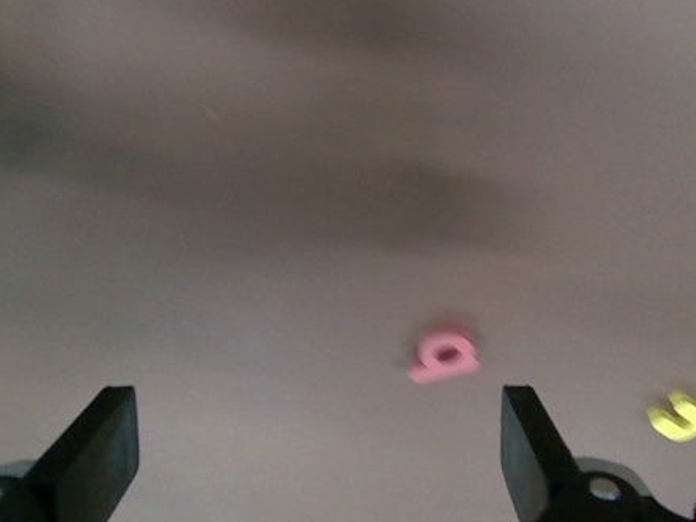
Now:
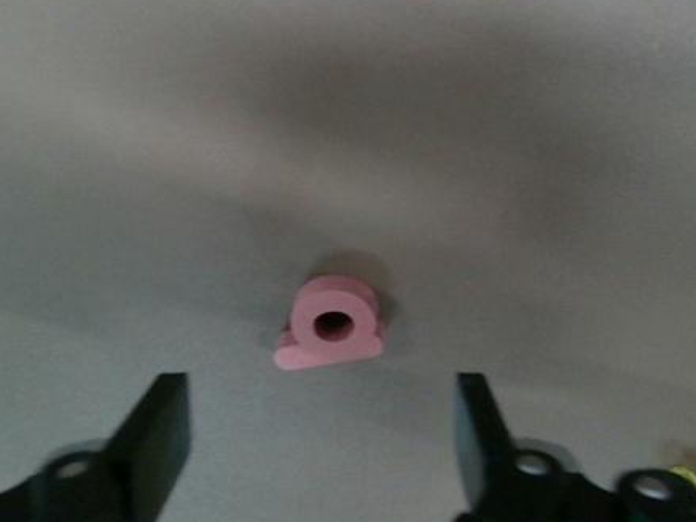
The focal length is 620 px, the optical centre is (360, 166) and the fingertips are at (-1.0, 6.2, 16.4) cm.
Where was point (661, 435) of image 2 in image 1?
[644, 390]
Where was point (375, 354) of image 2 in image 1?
[476, 370]
